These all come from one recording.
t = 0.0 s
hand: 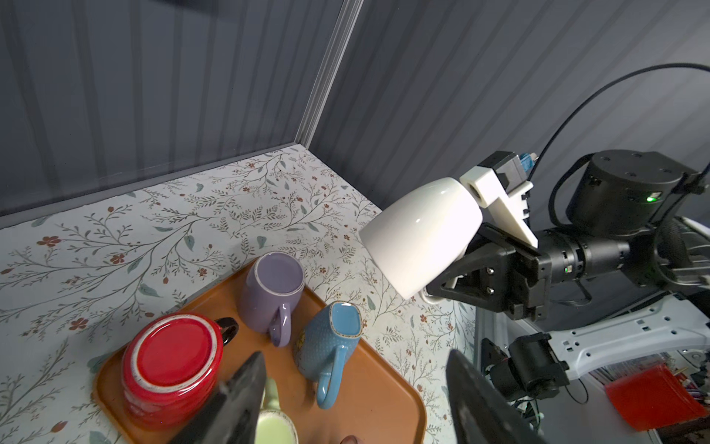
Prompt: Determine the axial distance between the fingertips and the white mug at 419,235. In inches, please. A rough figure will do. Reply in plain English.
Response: 5 inches ahead.

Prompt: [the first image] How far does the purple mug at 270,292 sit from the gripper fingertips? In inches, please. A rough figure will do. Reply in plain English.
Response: Approximately 10 inches.

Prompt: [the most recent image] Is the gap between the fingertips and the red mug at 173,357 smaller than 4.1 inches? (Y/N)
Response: N

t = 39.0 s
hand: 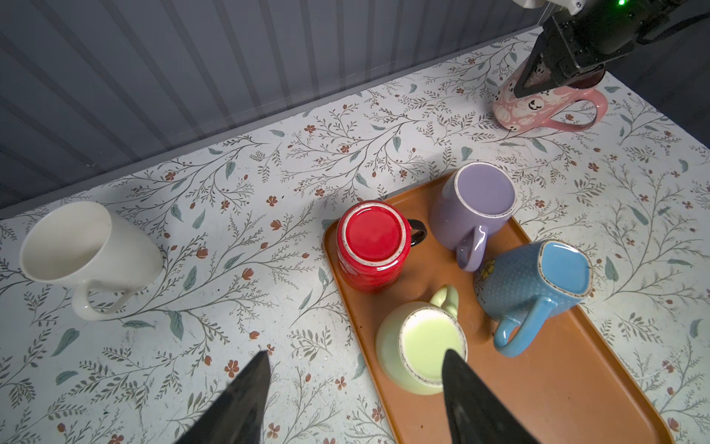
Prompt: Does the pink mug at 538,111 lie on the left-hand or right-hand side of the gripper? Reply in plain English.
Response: The answer is right.

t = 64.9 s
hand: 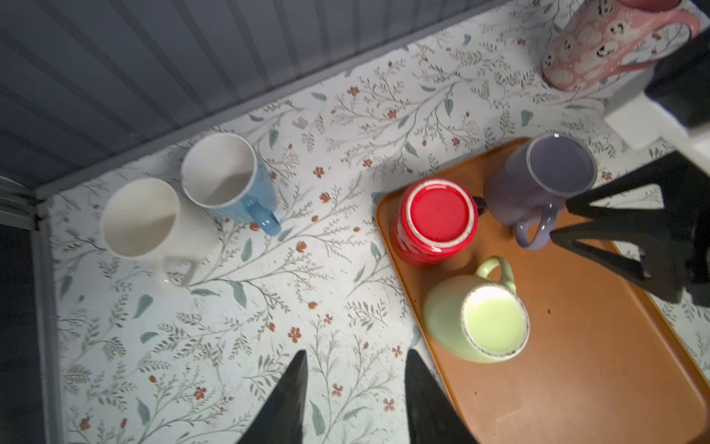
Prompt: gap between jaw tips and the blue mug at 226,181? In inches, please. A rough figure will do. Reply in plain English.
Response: That's about 12 inches.

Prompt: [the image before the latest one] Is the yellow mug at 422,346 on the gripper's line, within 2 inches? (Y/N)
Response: N

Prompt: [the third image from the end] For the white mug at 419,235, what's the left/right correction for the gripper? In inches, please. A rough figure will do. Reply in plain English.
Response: About 2 inches to the right.

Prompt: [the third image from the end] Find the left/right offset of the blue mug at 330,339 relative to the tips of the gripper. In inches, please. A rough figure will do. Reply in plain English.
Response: Estimate: 1 inch to the left.

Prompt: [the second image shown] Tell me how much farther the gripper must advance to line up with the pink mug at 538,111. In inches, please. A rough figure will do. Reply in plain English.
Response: 13 inches along the approach axis.

